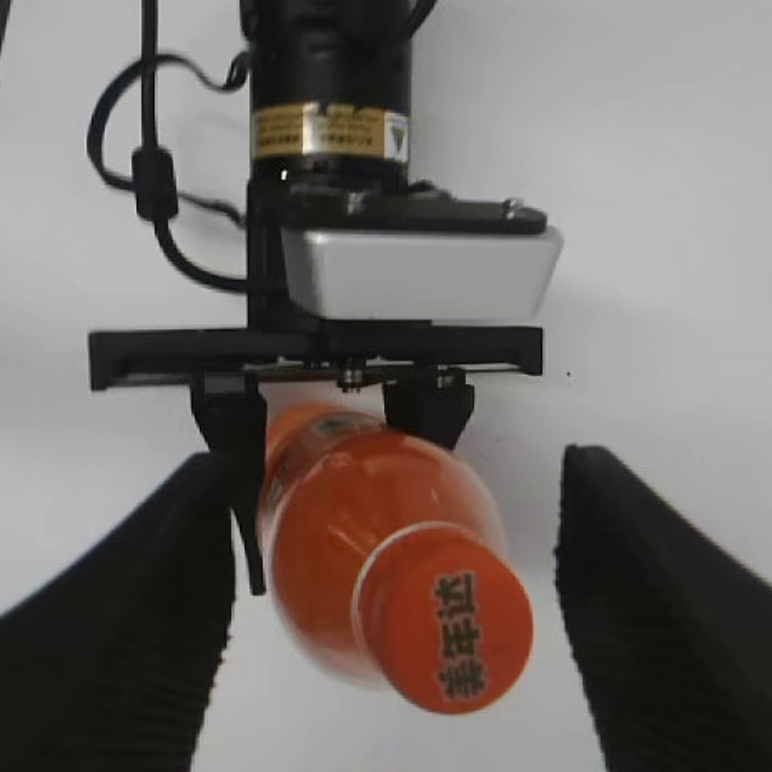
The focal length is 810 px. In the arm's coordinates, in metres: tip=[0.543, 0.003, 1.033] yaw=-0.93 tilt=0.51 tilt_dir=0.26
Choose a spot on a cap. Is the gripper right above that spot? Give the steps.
Cap: pixel (448, 619)
Where the gripper would land: (328, 458)
Error right in the image: about 0.013 m
Error up in the image: about -0.022 m
Image right, in the arm's axes = (cos(yaw), sin(yaw)) = (cos(-0.93), sin(-0.93)) = (0.598, -0.802)
Image up, in the arm's axes = (-sin(yaw), cos(yaw)) = (0.802, 0.598)
Move = error right * image right + error up * image up = 0.013 * (0.598, -0.802) + (-0.022) * (0.802, 0.598) = (-0.010, -0.024) m
Goal = tip + move = (0.543, 0.003) + (-0.010, -0.024) = (0.533, -0.021) m
Length of the move = sqrt((-0.010)^2 + (-0.024)^2) = 0.026 m
Lined up (within 0.02 m)? 0.026 >= 0.02, so no
